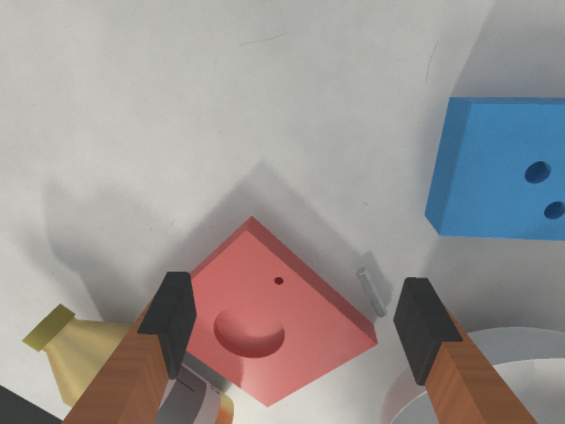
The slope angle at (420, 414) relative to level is 32°.
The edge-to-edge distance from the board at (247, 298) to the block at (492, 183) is 0.078 meters.
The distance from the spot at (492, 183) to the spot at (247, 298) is 0.155 meters.
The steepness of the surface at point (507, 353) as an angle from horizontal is 87°.
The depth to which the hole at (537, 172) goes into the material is 0.010 meters.
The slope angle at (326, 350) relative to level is 0°.
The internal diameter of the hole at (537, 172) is 0.011 meters.
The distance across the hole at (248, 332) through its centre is 0.051 meters.
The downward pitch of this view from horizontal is 64°.
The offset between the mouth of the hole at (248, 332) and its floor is 0.007 meters.
